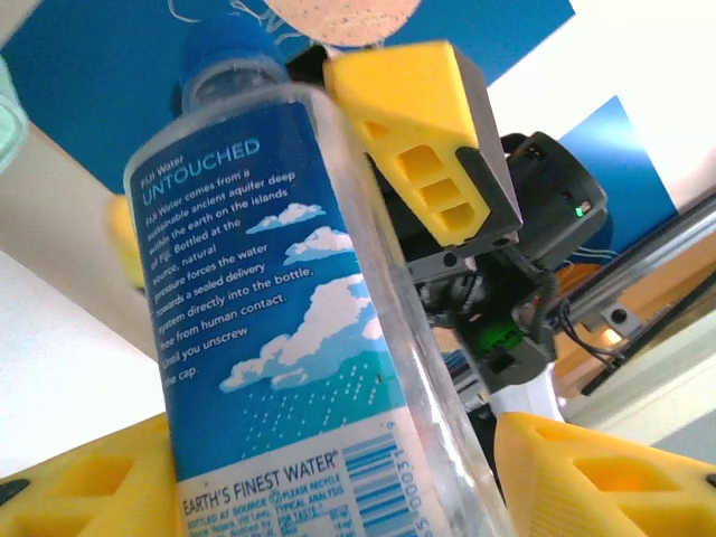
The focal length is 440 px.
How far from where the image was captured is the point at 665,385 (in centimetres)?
194.4

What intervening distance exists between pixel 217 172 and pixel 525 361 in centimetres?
24.9

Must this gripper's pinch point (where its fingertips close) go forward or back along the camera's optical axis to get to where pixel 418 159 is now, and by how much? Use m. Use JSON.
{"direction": "forward", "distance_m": 0.026}

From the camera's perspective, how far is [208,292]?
7.5cm

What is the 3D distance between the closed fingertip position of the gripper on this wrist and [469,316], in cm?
18.6

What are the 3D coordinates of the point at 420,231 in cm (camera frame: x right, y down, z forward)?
(2.5, -1.5, 18.1)

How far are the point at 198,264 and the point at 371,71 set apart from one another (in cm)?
6.5

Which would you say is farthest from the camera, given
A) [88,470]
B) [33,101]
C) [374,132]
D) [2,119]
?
[33,101]

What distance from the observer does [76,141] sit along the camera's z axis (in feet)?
1.83

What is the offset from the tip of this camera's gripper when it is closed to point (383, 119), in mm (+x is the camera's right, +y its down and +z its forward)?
(4, -71, 12)

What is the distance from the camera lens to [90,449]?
73mm

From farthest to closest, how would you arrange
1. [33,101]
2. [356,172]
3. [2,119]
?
[33,101] → [2,119] → [356,172]

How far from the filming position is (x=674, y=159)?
0.64 metres

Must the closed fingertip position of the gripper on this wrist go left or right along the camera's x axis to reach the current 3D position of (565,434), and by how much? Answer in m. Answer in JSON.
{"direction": "right", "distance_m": 0.035}

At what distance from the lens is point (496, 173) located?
4.61 inches

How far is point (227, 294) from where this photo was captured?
7.3cm

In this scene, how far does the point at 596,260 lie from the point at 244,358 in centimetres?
74.8

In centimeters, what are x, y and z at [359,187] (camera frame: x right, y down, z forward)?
(0.0, -1.6, 8.6)

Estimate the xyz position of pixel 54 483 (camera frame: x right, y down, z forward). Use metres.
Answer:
(-0.044, 0.031, 0.063)

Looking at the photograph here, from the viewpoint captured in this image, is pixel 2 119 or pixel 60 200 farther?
pixel 60 200

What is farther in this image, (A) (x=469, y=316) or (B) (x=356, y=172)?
(A) (x=469, y=316)

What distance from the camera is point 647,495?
0.06m

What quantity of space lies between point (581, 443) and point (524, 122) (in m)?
0.61

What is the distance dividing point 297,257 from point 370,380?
0.077 feet

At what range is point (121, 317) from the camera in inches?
26.07

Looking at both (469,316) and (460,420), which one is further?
(469,316)

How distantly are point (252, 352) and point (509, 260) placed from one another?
8.23 inches
